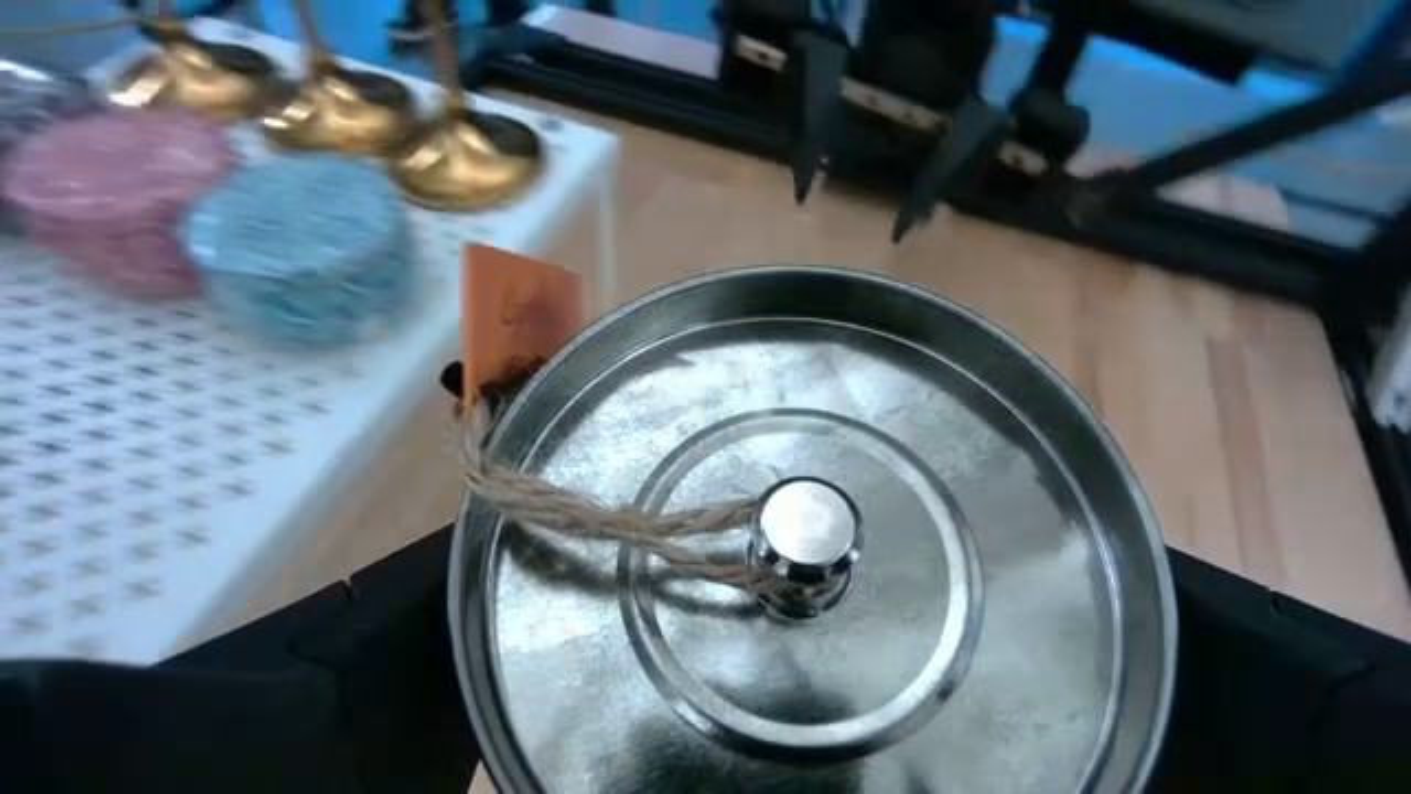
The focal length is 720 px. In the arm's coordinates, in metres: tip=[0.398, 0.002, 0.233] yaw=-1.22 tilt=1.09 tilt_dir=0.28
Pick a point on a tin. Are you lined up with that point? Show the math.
Tin: pixel (805, 541)
Spot straight below the gripper: (778, 528)
Error right in the picture ≈ -0.004 m
Error up in the picture ≈ -0.019 m
Picture right, in the arm's axes = (cos(yaw), sin(yaw)) = (cos(-1.22), sin(-1.22)) = (0.344, -0.939)
Picture up, in the arm's axes = (-sin(yaw), cos(yaw)) = (0.939, 0.344)
Move = error right × picture right + error up × picture up = -0.004 × (0.344, -0.939) + (-0.019) × (0.939, 0.344) = (-0.019, -0.003) m
Goal = tip + move = (0.398, 0.002) + (-0.019, -0.003) = (0.379, -0.001) m
Distance to move = √((-0.019)² + (-0.003)²) = 0.019 m
Lined up (within 0.02 m)? 0.019 < 0.02, so yes
